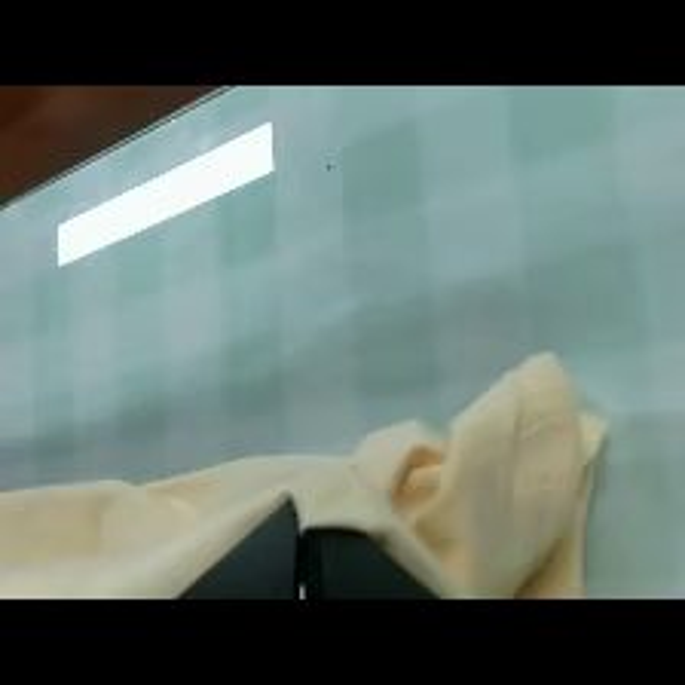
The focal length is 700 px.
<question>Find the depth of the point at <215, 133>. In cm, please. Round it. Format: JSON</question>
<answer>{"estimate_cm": 38}</answer>
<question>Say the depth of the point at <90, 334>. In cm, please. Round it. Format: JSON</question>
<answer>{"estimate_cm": 42}</answer>
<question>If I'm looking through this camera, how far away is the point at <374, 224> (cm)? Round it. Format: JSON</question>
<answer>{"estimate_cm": 32}</answer>
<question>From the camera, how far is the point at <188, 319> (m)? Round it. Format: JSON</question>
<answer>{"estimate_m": 0.38}</answer>
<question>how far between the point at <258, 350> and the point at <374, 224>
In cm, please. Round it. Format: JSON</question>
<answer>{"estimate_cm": 8}</answer>
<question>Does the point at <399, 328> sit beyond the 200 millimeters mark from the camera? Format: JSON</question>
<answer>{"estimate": true}</answer>
